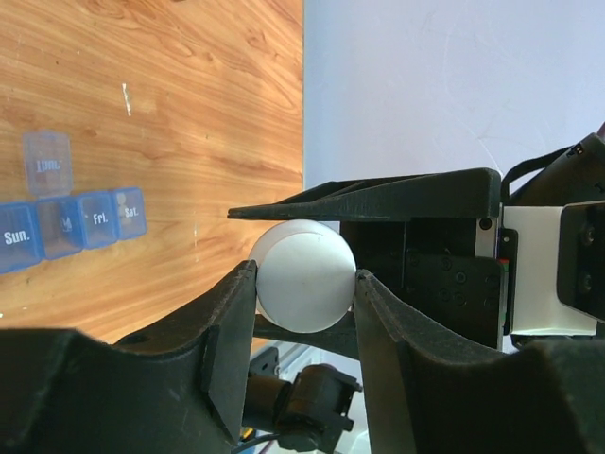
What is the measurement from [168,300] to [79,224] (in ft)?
0.440

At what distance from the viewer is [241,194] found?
0.477 m

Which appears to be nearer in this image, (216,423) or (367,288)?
(216,423)

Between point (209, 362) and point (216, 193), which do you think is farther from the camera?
point (216, 193)

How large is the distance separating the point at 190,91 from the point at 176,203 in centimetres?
11.9

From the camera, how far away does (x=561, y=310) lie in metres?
0.157

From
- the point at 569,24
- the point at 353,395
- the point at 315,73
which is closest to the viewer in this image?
the point at 353,395

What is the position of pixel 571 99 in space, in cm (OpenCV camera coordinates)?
(41.7, -20.7, 57.8)

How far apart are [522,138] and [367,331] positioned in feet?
2.043

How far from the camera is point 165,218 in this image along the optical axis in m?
0.354

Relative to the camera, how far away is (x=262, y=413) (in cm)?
43.1

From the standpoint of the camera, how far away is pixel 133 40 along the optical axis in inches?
12.29

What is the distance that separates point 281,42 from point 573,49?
0.459 metres

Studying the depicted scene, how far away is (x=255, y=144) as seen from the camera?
0.504m

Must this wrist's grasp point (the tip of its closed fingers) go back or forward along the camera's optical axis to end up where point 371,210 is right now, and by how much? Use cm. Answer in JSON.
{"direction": "forward", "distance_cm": 2.1}

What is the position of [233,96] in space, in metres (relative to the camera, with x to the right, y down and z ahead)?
(-0.093, -0.165, 0.452)

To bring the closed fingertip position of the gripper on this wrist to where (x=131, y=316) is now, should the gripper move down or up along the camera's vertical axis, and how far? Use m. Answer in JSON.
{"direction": "down", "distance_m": 0.056}

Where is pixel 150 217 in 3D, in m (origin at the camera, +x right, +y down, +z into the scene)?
(-0.144, -0.012, 0.336)

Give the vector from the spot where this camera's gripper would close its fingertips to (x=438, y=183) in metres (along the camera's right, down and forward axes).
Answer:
(0.058, -0.039, 0.013)

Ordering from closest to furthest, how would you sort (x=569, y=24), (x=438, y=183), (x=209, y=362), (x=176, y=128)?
(x=209, y=362) → (x=438, y=183) → (x=176, y=128) → (x=569, y=24)

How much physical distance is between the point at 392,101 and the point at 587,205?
0.593 m

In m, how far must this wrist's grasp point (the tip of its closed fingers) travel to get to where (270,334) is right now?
0.045

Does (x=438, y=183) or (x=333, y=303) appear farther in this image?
(x=438, y=183)

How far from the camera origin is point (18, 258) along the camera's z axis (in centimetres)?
21.4

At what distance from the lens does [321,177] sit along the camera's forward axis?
29.51 inches

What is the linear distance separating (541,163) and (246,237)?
0.346 m

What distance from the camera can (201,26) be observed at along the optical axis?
39.3 cm
